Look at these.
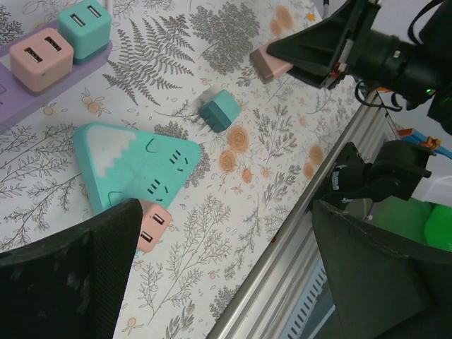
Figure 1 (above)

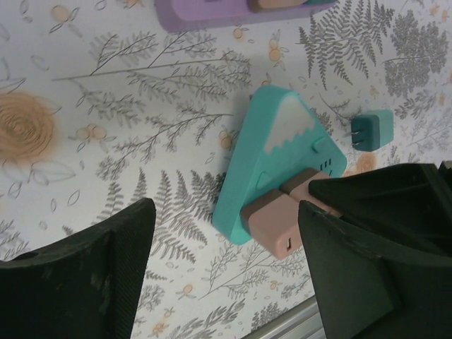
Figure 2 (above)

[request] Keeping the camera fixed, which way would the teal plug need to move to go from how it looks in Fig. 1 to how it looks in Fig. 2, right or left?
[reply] Right
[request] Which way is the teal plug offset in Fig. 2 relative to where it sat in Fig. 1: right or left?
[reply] Right
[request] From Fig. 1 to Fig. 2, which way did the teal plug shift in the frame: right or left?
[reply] Right
